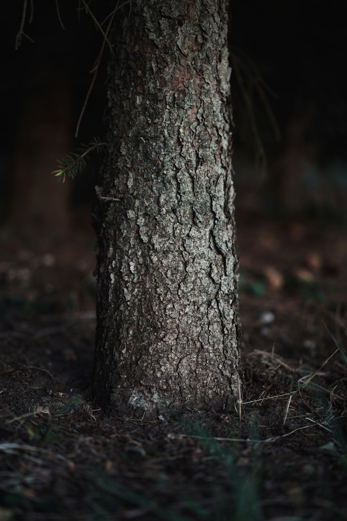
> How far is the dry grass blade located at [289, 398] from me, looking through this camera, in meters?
Its depth is about 0.695 m.
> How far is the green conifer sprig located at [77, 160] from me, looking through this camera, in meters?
Its depth is about 0.703 m.
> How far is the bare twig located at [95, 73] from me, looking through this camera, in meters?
Its depth is about 0.733 m.
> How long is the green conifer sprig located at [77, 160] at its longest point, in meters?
It measures roughly 0.097 m.
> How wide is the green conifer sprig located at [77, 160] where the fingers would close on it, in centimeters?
That'd be about 3.4 cm.
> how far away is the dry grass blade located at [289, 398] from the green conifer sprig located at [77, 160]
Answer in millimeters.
It comes to 536 mm.
